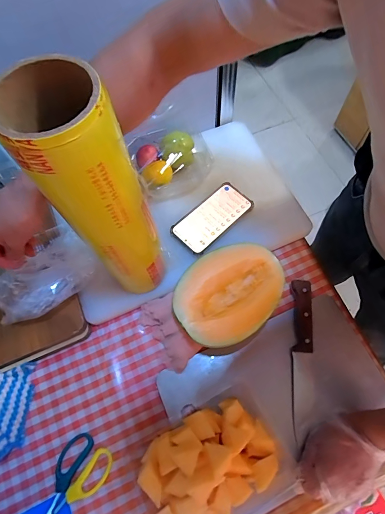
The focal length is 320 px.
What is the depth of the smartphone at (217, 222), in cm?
59.4
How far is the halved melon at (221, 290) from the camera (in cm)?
52.1
